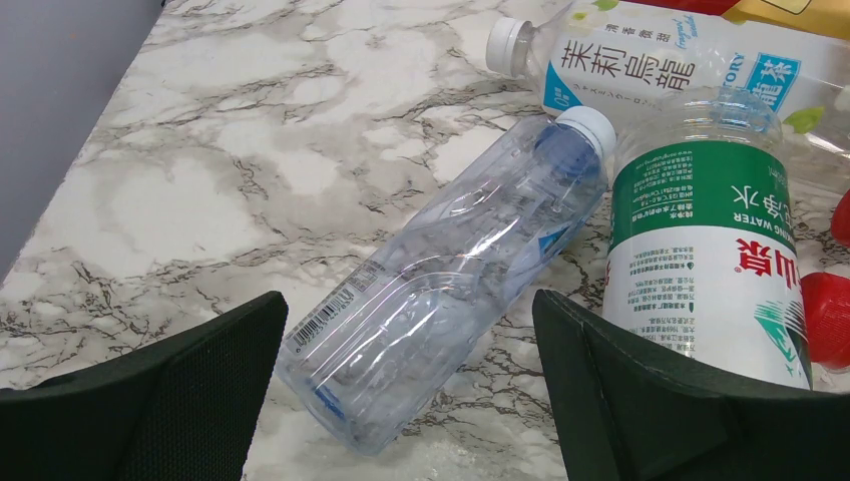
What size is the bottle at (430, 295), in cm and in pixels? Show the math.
Real size ≈ 17.7 cm
Endpoints: (313, 413), (606, 120)
Size in the image = √((606 - 313)² + (413 - 120)²) = 414 px
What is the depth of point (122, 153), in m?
0.283
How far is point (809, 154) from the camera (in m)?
0.186
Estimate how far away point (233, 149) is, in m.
0.274
